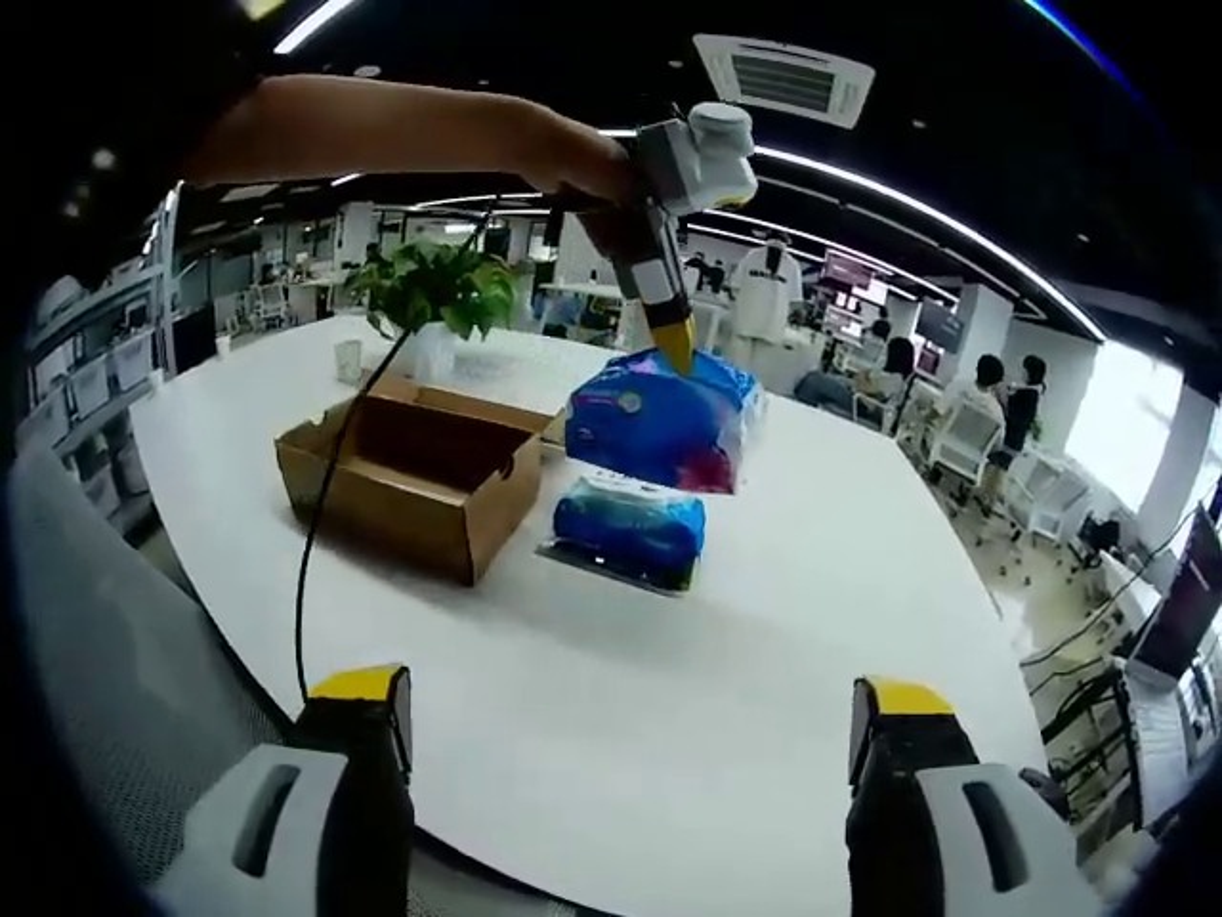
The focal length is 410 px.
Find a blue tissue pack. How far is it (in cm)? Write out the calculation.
Pixel: (655, 425)
Endpoints: (579, 388), (745, 438)
Span in the image = sqrt((745 - 579)**2 + (438 - 388)**2) = 173 px
Real span ~ 12.4 cm
Depth = focal length * real span / span in the image = 410 * 12.4 / 173 = 29.4 cm
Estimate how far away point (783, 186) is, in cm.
377.1
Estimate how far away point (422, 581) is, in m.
0.33
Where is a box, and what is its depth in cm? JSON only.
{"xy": [422, 447], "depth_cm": 46.1}
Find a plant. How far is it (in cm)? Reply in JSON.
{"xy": [451, 285], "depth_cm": 66.0}
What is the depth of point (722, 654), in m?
0.32
